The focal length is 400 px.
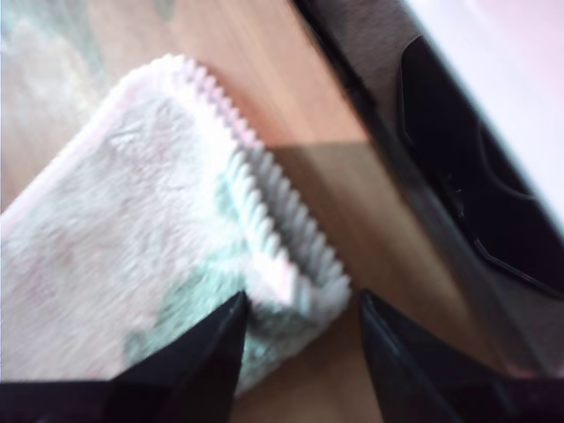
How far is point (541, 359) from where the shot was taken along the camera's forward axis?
2.601 ft

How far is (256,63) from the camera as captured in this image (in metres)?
0.16

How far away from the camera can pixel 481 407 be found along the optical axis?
0.200 feet

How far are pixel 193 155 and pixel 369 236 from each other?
0.248 ft

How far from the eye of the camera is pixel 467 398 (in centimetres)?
6.5

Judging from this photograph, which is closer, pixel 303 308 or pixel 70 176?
pixel 303 308

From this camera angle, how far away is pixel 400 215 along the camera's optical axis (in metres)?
0.14

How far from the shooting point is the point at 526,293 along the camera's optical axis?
2.586 feet

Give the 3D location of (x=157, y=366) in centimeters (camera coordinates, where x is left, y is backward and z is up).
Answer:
(2.8, -8.6, -3.2)

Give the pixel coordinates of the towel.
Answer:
(168,238)

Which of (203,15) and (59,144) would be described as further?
(59,144)

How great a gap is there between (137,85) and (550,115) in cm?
15.1

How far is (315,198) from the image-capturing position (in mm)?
148

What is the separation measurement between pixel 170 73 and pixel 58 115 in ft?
0.26

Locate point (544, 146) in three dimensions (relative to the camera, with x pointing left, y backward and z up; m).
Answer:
(-0.076, -0.118, 0.021)

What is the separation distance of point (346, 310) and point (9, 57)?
8.80 inches

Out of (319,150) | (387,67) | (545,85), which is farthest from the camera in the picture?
(387,67)

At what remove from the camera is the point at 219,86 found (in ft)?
0.54
